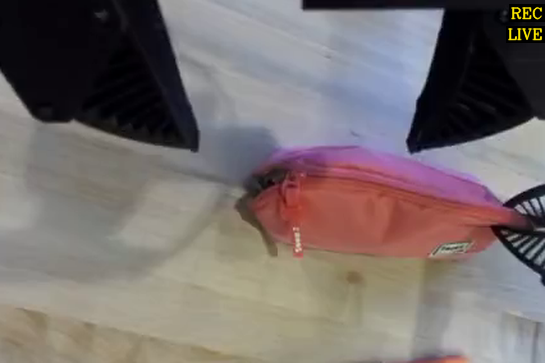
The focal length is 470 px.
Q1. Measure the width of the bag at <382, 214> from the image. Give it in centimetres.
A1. about 7.9 cm

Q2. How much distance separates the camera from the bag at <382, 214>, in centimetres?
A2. about 34.9 cm

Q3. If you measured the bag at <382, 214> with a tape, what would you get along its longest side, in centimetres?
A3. about 21.1 cm

